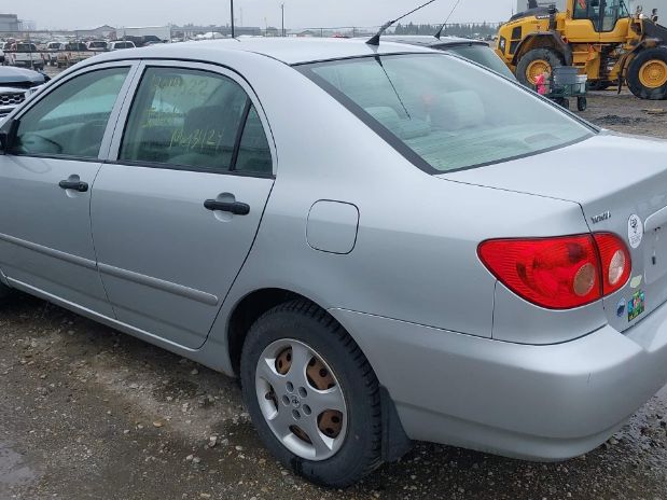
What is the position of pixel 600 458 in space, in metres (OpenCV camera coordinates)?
(1.09, 0.85, 2.96)

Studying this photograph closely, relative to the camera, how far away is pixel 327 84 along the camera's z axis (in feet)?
8.99

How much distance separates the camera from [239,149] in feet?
9.29

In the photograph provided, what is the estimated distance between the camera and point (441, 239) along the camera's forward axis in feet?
7.20

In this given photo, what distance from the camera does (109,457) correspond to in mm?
2992

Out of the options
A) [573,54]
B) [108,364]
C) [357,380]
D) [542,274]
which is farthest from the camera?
[573,54]

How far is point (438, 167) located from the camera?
245 centimetres

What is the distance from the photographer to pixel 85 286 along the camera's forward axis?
355 cm

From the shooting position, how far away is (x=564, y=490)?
9.07 ft

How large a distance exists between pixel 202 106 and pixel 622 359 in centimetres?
190

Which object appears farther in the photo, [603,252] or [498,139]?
[498,139]

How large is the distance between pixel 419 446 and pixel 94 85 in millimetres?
2343

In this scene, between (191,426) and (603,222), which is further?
(191,426)

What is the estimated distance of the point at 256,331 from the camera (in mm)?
2756

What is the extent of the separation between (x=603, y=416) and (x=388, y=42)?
215 cm

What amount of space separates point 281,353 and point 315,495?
1.80 ft

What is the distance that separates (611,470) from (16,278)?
10.6ft

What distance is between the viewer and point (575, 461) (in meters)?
2.95

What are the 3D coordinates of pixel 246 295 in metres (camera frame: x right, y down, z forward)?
(-0.33, 0.18, 2.75)

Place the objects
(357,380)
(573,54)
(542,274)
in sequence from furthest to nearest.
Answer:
(573,54)
(357,380)
(542,274)

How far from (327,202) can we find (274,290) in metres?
0.44

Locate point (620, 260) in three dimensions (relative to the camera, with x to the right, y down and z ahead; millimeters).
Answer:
(882, 31, 2237)
